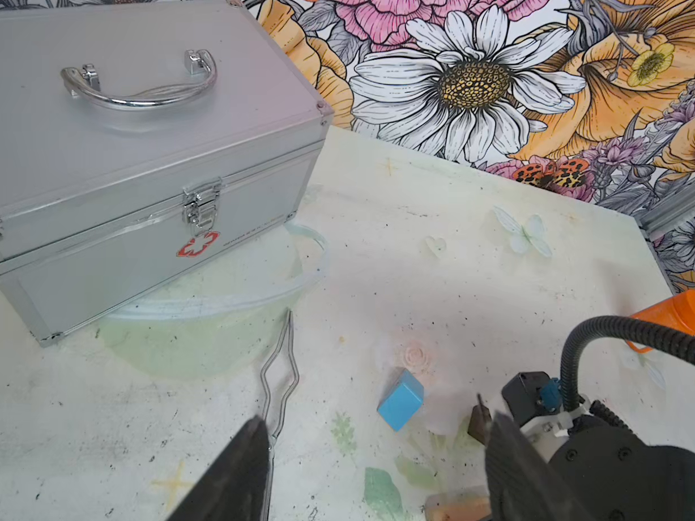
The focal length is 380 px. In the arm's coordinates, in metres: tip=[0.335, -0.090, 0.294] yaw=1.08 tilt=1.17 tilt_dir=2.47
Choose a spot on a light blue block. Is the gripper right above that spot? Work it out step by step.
Light blue block: pixel (399, 406)
Going straight down, the gripper lands at: (234, 515)
Offset right in the picture ≈ 0.137 m
Offset up in the picture ≈ 0.083 m
Picture right, in the arm's axes = (cos(yaw), sin(yaw)) = (cos(1.08), sin(1.08)) = (0.471, 0.882)
Picture up, in the arm's axes = (-sin(yaw), cos(yaw)) = (-0.882, 0.471)
Move = offset right * picture right + offset up * picture up = 0.137 * (0.471, 0.882) + 0.083 * (-0.882, 0.471) = (-0.009, 0.160) m
Goal = tip + move = (0.335, -0.090) + (-0.009, 0.160) = (0.326, 0.070) m
Distance to move = sqrt((-0.009)^2 + 0.160^2) = 0.160 m
Lined up (within 0.02 m)? 0.160 >= 0.02, so no
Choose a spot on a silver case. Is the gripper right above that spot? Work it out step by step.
Silver case: pixel (74, 187)
Going straight down, the gripper lands at: (234, 515)
Offset right in the picture ≈ -0.137 m
Offset up in the picture ≈ 0.133 m
Picture right, in the arm's axes = (cos(yaw), sin(yaw)) = (cos(1.08), sin(1.08)) = (0.471, 0.882)
Picture up, in the arm's axes = (-sin(yaw), cos(yaw)) = (-0.882, 0.471)
Move = offset right * picture right + offset up * picture up = -0.137 * (0.471, 0.882) + 0.133 * (-0.882, 0.471) = (-0.182, -0.058) m
Goal = tip + move = (0.335, -0.090) + (-0.182, -0.058) = (0.153, -0.148) m
Distance to move = sqrt((-0.182)^2 + (-0.058)^2) = 0.191 m
Lined up (within 0.02 m)? 0.191 >= 0.02, so no
